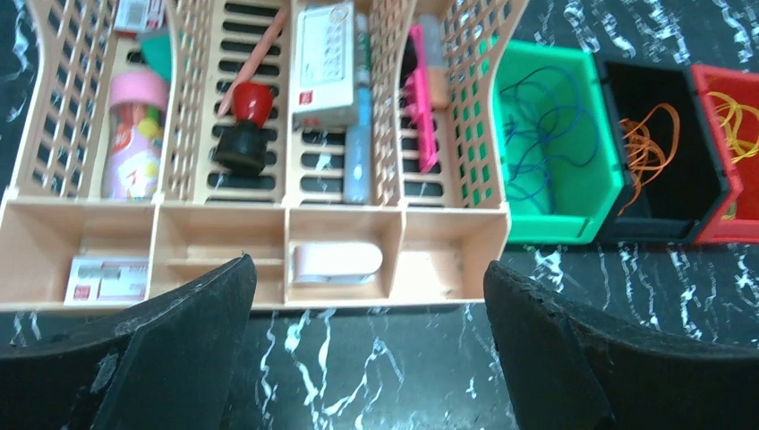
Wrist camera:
1. Whether the peach organizer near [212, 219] is to the gripper's right.
No
2. How far left/right must the TCP travel to sit in line with the white box near [325, 109]?
1.5in left, roughly.
3. Looking at the gripper, is the pink pen near [417, 84] off to its left or its right?
Easy: right.
4. How far forward must the end effector still travel before its fingertips draw even with the peach organizer?
That'd be 3.5in.
